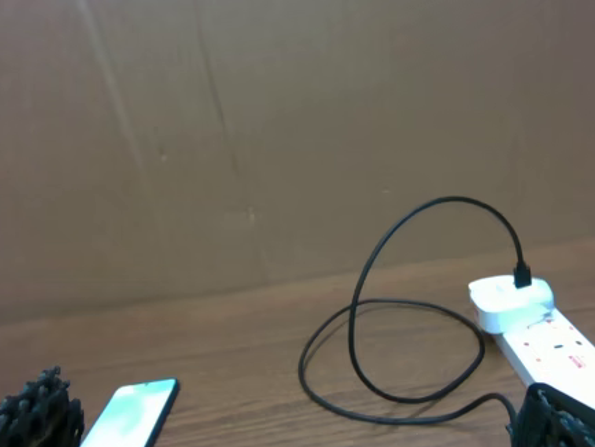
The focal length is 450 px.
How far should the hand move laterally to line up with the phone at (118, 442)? Left 7.0in
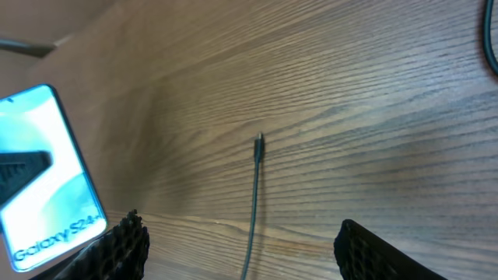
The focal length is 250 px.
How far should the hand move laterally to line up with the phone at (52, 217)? Left 6.6in
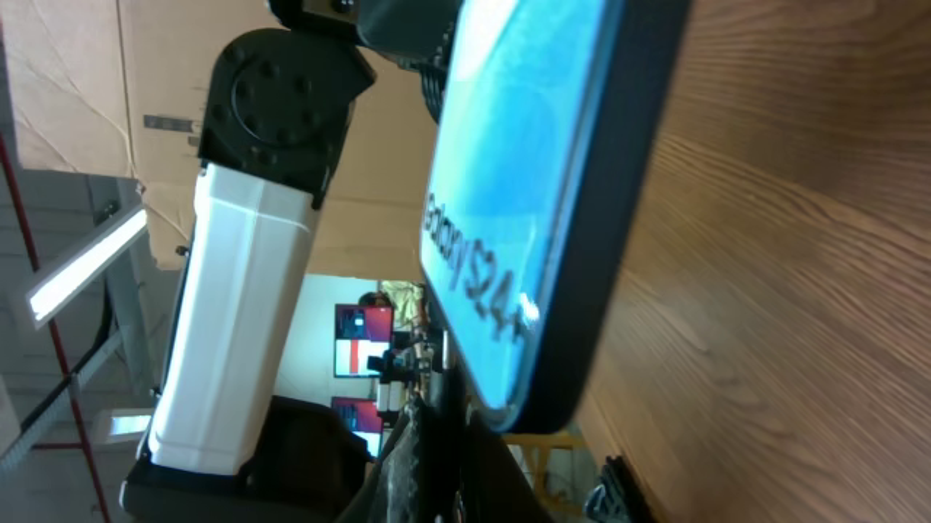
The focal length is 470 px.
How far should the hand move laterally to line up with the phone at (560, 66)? Right 0.4in
